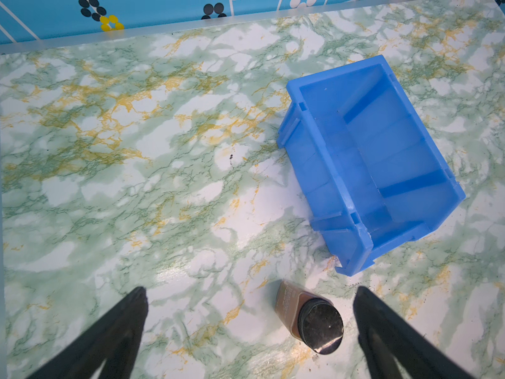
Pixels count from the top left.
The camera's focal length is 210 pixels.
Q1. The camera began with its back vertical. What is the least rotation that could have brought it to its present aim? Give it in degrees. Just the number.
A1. 75

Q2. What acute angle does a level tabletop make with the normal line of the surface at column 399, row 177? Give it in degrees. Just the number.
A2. 2

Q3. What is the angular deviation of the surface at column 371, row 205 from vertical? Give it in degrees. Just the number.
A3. 89

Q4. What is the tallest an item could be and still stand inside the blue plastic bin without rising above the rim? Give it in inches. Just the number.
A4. 4

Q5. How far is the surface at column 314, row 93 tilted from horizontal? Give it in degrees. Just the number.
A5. 87

